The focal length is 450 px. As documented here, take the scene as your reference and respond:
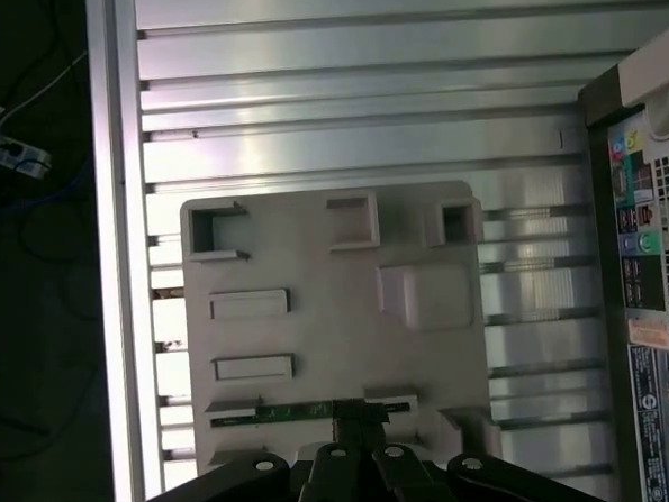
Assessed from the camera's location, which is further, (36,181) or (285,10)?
(36,181)

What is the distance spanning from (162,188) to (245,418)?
0.587 ft

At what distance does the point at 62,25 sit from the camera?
3.814ft

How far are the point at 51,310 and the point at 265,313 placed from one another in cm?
106.5

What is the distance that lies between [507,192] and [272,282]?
0.190 m

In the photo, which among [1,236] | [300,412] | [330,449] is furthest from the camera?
[1,236]

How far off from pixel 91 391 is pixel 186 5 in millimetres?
1085

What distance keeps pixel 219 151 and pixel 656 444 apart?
0.384m

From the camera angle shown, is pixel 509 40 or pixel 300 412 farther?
pixel 509 40

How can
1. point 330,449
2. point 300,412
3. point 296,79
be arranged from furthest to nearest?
point 296,79 → point 300,412 → point 330,449

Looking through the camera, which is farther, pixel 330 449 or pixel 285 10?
pixel 285 10

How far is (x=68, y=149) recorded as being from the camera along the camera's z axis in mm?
1144

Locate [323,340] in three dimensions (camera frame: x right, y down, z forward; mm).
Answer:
(-8, 65, 324)

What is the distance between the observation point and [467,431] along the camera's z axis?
307mm

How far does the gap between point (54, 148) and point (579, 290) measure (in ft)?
4.118

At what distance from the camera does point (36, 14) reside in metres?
1.161

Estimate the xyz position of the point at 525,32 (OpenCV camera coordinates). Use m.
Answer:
(0.149, -0.171, 0.346)

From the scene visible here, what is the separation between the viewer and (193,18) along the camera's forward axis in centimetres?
33.8

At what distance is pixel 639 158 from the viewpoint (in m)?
0.297

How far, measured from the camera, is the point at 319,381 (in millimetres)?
323

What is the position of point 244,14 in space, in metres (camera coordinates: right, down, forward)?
(-0.069, -0.182, 0.339)

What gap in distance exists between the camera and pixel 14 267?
1.127 m

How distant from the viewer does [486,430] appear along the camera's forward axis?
0.299m
